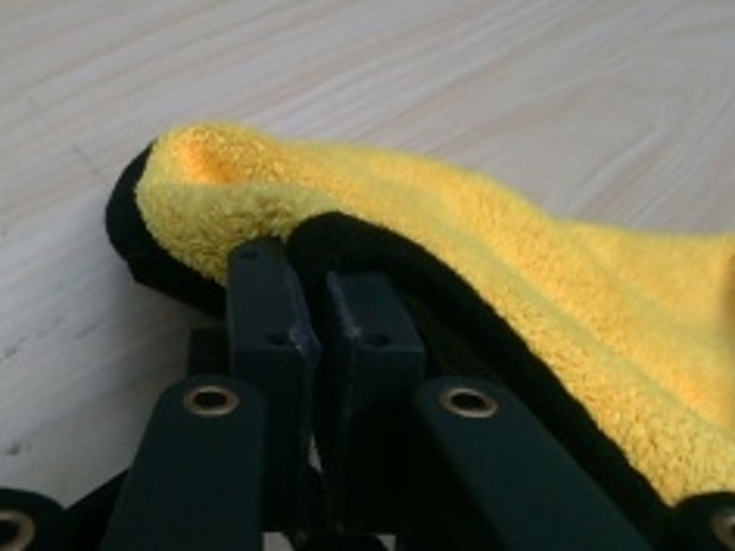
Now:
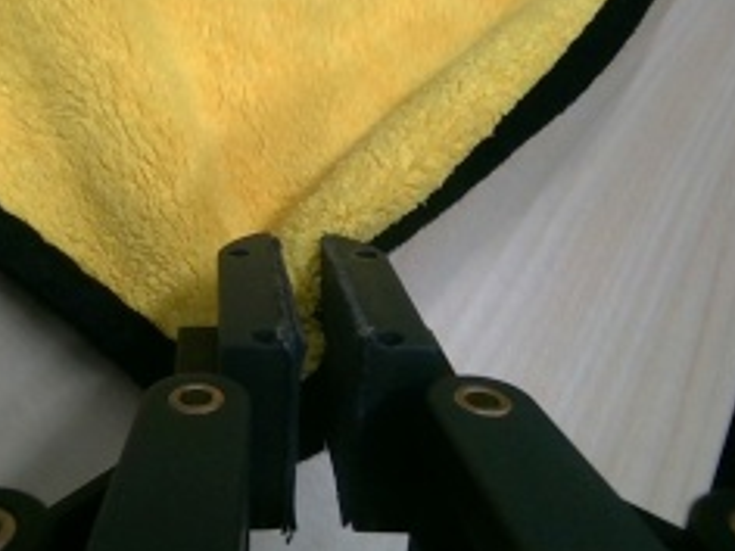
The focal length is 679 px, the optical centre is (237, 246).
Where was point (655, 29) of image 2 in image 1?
out of view
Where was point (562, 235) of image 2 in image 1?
out of view
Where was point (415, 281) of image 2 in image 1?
out of view
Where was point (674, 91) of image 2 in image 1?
out of view
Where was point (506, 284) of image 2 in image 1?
out of view
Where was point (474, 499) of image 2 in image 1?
on the gripper
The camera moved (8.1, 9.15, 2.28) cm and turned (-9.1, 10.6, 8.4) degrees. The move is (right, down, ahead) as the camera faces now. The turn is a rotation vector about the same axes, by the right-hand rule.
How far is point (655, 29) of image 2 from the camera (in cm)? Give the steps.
Match in image 1: out of view, so can't triangulate
Estimated depth ≈ 20.9 cm
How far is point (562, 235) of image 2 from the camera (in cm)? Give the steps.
Match in image 1: out of view, so can't triangulate
Estimated depth ≈ 16.2 cm
